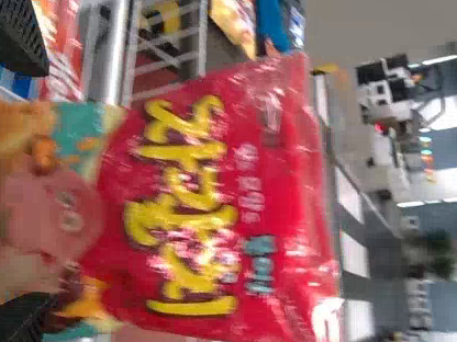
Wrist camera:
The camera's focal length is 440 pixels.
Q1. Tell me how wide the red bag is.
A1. Best guess: 4.7 inches.

